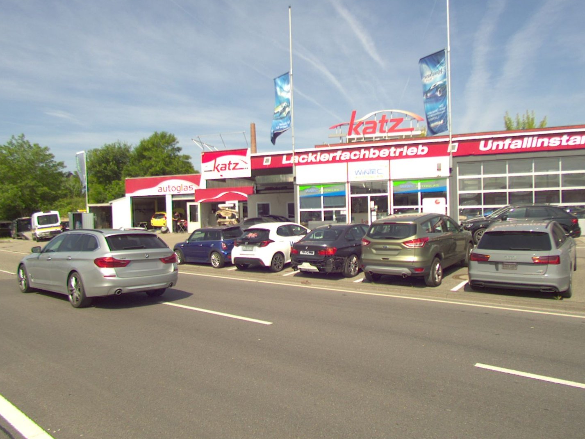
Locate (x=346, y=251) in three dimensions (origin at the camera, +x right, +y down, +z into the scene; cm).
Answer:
(148, 87, 1139)

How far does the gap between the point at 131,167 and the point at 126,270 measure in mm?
47023

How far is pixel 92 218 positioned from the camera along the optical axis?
37.2 meters

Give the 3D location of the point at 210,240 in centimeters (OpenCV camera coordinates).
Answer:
(-303, 75, 1488)

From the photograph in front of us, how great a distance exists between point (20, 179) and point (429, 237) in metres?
55.9

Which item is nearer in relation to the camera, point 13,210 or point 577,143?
point 577,143

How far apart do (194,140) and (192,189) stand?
11.1m

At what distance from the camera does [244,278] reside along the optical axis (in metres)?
11.9

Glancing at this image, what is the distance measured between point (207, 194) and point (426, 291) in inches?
990

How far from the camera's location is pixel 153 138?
4686 centimetres

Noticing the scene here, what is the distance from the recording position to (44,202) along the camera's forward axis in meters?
54.1

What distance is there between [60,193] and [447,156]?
50.5 meters

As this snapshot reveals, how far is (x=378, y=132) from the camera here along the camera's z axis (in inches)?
1032

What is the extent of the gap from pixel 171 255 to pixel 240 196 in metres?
24.5

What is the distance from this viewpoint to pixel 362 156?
20457 millimetres

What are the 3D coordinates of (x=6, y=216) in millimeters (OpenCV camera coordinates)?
(-37014, -308, 51703)

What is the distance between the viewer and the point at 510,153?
18700 millimetres

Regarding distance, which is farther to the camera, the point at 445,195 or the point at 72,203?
the point at 72,203

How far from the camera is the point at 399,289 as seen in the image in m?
9.01

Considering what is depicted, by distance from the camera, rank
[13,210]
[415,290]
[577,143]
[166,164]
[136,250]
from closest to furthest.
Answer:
[136,250]
[415,290]
[577,143]
[166,164]
[13,210]

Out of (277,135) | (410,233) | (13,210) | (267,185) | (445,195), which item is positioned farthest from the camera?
(13,210)

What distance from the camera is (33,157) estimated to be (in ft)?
163

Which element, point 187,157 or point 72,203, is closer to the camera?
point 187,157
